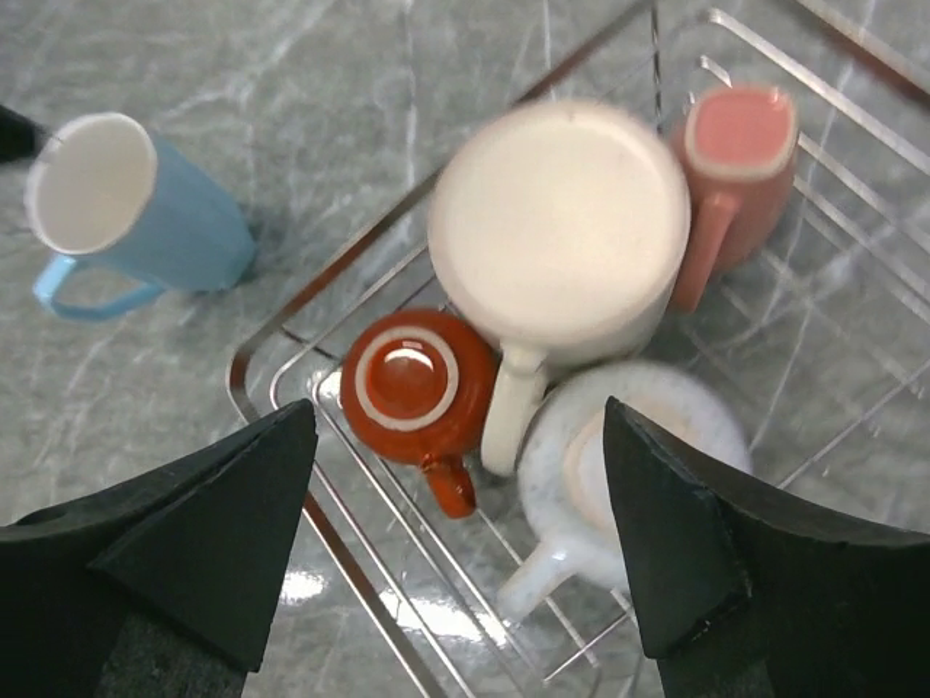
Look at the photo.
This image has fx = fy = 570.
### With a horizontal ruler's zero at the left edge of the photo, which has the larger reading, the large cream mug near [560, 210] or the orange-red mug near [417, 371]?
the large cream mug

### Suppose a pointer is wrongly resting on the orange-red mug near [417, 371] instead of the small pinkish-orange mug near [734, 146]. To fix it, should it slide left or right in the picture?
right

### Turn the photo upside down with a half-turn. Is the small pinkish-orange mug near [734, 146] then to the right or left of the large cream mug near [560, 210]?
left

